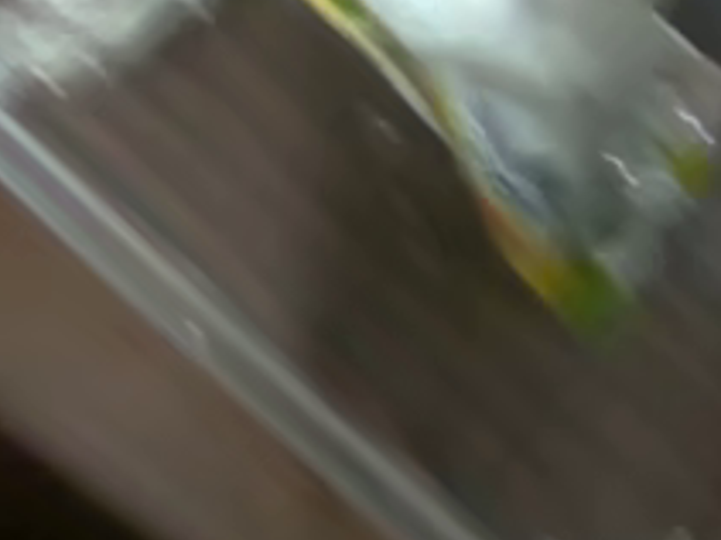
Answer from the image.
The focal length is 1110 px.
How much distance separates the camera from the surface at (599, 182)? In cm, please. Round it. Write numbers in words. Nineteen centimetres
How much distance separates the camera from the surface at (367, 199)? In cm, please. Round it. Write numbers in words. Twenty-four centimetres
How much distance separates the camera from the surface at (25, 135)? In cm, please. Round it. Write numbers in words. Twenty-three centimetres
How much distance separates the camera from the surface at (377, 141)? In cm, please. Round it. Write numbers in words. Twenty-four centimetres
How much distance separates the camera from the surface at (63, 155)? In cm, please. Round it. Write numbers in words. Twenty-three centimetres
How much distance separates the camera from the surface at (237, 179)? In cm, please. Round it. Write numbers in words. Twenty-three centimetres
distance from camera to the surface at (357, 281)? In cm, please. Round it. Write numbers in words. Twenty-three centimetres
